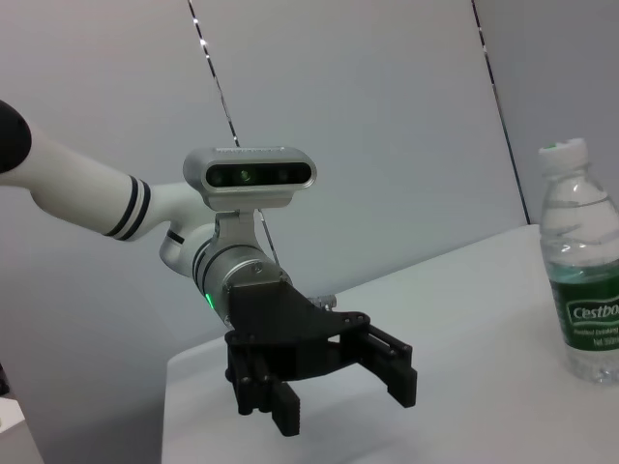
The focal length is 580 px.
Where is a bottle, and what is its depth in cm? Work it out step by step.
Pixel: (578, 226)
Edge pixels: (579, 139), (579, 376)
Span in the image = 376 - 139 = 237 px
Actual span ≈ 17.7 cm
Distance from the camera = focal length · actual span / span in the image = 580 · 17.7 / 237 = 43.3 cm
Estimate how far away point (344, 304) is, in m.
0.808
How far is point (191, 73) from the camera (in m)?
0.794
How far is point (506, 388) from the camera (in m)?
0.466
